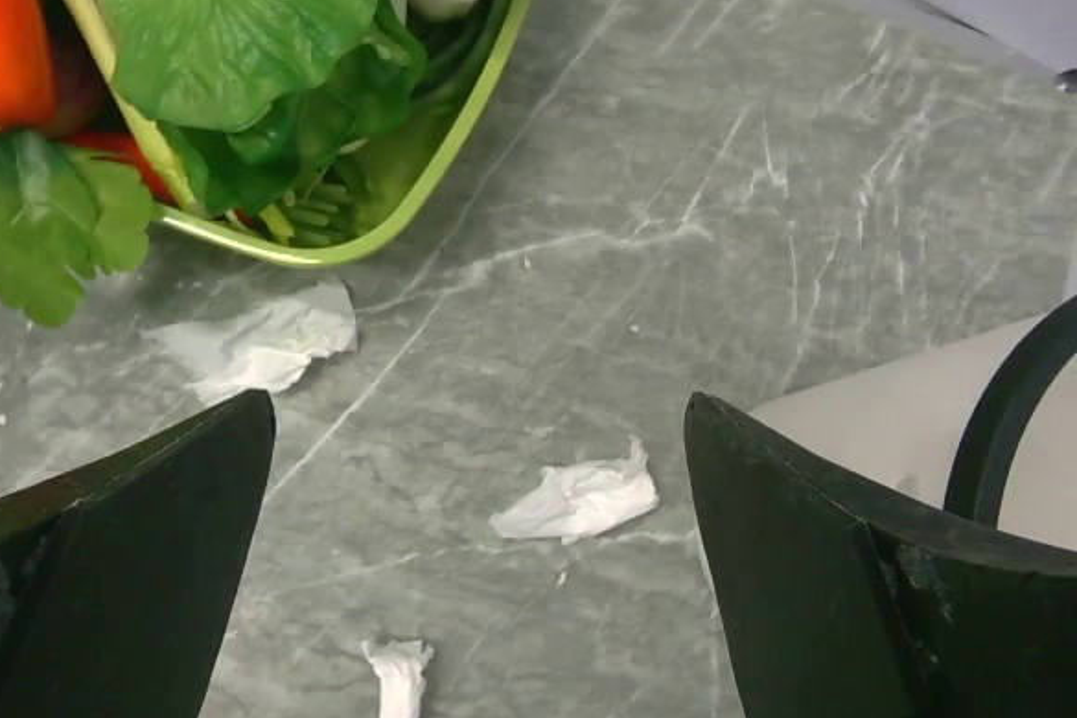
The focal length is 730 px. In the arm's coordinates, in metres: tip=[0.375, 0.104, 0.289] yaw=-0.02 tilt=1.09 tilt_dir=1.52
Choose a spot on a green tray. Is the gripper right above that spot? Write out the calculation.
Green tray: at (404, 162)
Going straight down, the gripper lands at: (464, 451)
Gap right in the image ≈ -0.040 m
Gap up in the image ≈ 0.173 m
Image right, in the arm's axes = (cos(yaw), sin(yaw)) = (cos(-0.02), sin(-0.02)) = (1.000, -0.020)
Image up, in the arm's axes = (-sin(yaw), cos(yaw)) = (0.020, 1.000)
Move = gap right × image right + gap up × image up = -0.040 × (1.000, -0.020) + 0.173 × (0.020, 1.000) = (-0.037, 0.174) m
Goal = tip + move = (0.375, 0.104) + (-0.037, 0.174) = (0.338, 0.278) m
Distance to move = √((-0.037)² + 0.174²) = 0.178 m
Lined up (within 0.02 m)? 0.178 ≥ 0.02, so no
